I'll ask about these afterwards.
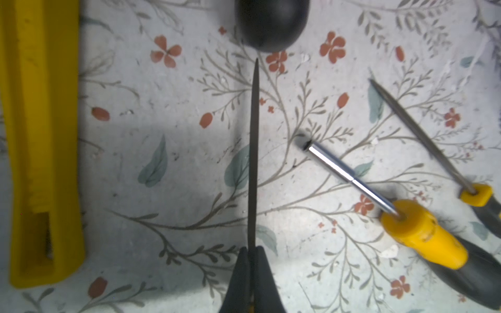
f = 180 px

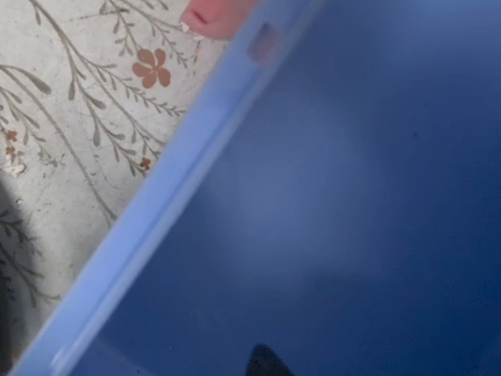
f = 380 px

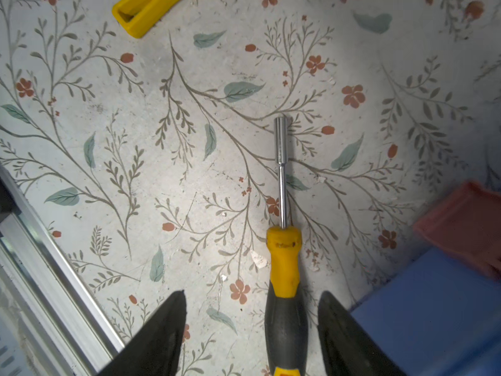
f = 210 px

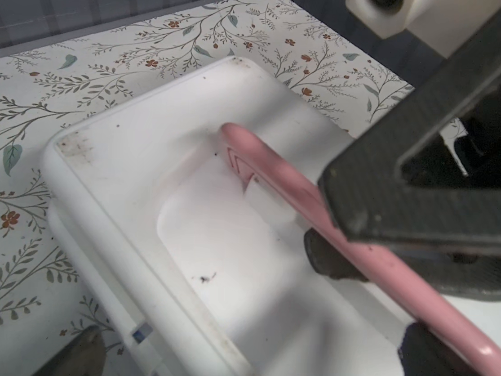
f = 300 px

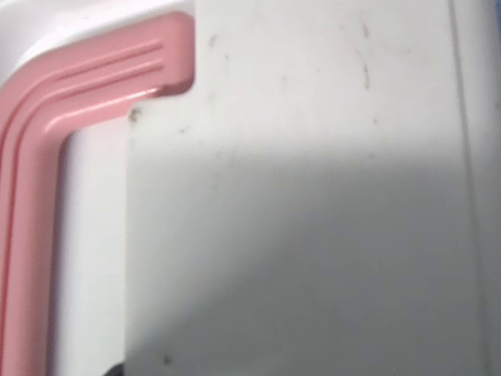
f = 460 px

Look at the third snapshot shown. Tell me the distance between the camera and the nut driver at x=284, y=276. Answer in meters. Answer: 0.147
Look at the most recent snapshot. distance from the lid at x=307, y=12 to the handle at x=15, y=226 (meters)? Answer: 0.075
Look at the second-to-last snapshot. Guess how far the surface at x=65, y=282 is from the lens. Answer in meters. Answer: 0.226
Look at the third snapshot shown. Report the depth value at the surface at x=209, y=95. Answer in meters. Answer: 0.165
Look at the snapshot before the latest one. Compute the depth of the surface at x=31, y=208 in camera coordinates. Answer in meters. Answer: 0.250
